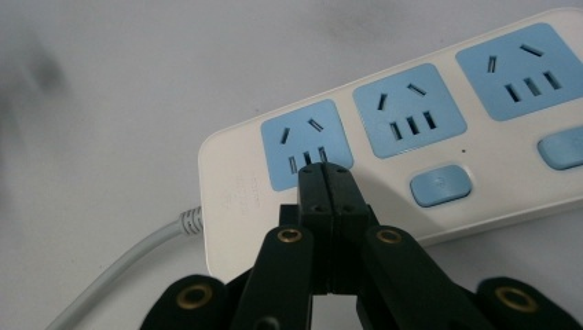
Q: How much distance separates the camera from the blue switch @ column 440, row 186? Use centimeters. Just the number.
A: 10.1
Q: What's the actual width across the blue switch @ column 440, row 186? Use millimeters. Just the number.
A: 11
